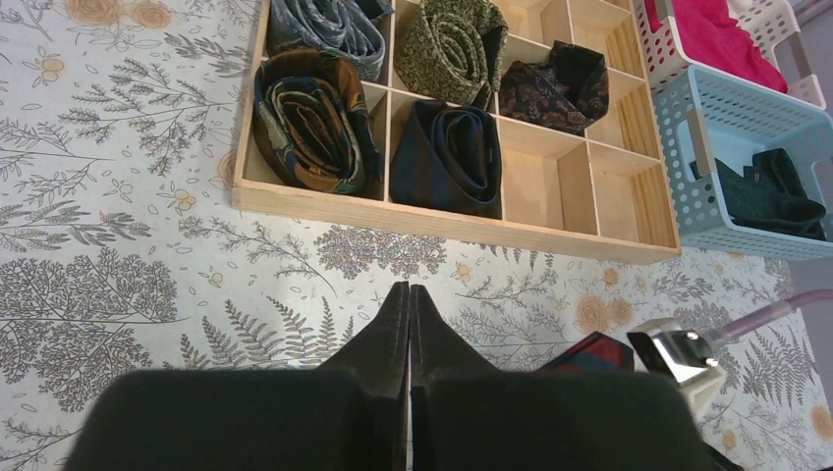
Advance the TCP 40 millimeters along its approach direction: would it remain short of the floral table cover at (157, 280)? Answer yes or no.
Answer:
Yes.
Which way is the floral table cover from the gripper, left or right?
Answer:
left
Teleop check — nudging the hand 400 millimeters forward, would it still be short of the wooden organizer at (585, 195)? Answer yes or no.
Answer:
No.
You're trying to reach the wooden organizer. Move left or right?
Answer:
right
